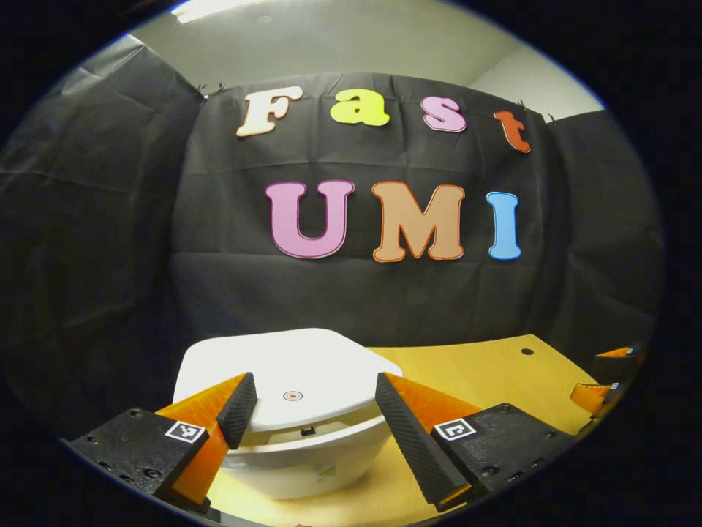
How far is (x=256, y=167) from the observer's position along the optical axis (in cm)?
76.5

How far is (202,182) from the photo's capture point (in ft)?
2.425

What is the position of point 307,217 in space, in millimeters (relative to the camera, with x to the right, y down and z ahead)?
(-152, -186, 799)

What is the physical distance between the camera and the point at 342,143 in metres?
0.748

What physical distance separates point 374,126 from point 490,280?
794 mm

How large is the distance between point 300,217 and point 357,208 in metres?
0.203

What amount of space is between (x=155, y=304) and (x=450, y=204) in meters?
1.137

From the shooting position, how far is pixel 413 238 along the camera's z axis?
0.795 metres

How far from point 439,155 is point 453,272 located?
0.493 metres

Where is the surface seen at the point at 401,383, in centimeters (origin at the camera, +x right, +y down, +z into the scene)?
(3.4, 8.4, 12.6)

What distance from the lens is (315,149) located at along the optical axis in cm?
75.3

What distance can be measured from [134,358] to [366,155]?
1.124m

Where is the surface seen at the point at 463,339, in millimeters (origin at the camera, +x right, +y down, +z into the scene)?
(481, 350, 845)

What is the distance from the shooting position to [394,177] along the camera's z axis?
75.9 centimetres

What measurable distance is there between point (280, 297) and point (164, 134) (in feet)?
2.841

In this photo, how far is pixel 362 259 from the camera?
0.817 meters

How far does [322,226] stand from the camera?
80.6 centimetres

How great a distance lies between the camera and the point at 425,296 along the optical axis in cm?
83.0
